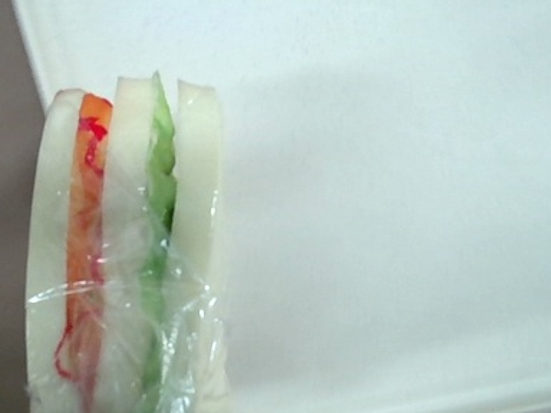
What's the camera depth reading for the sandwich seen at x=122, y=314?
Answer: The sandwich seen at x=122, y=314 sits about 11.4 centimeters away.
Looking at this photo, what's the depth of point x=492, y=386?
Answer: Depth: 29.3 centimeters.
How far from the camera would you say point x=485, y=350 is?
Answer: Close to 28.8 centimeters.
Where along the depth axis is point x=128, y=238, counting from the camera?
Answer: About 12.1 centimeters from the camera.
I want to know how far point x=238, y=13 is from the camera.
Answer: Point x=238, y=13 sits about 23.9 centimeters away.
